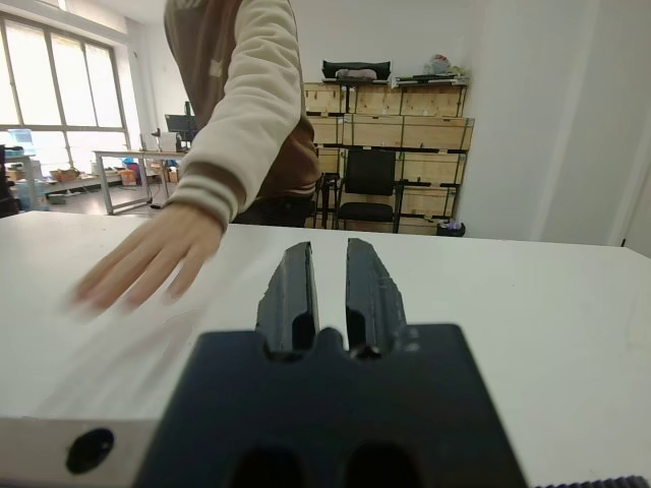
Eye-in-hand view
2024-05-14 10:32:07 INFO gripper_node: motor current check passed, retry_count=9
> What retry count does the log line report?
The log line reports a retry count of 9.
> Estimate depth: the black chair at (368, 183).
roughly 2.54 meters
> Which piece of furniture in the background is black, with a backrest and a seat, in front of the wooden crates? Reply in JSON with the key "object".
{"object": "chair"}
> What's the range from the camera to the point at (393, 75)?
roughly 2.75 meters
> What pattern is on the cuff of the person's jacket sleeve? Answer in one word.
Stripes
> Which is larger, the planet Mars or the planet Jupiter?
Jupiter is much larger than Mars.
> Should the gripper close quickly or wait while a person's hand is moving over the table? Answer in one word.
Wait
